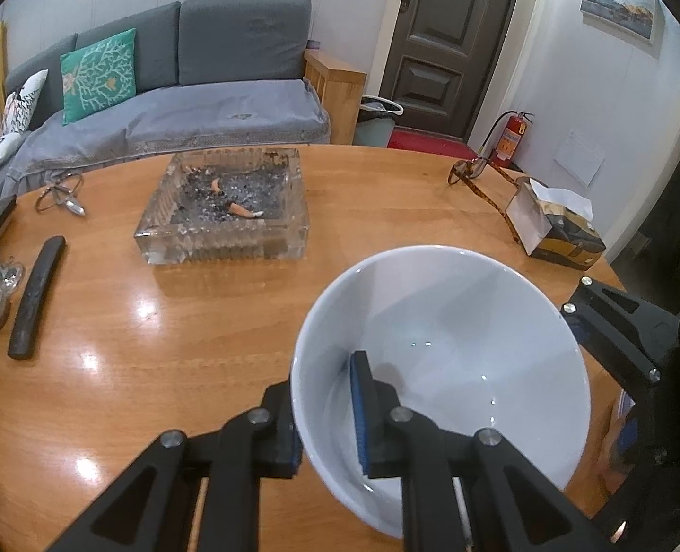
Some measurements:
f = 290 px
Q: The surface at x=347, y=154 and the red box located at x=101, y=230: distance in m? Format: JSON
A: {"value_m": null}
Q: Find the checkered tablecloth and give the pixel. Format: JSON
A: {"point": null}
Q: Give the pixel coordinates of a tissue box. Format: JSON
A: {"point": [555, 230]}
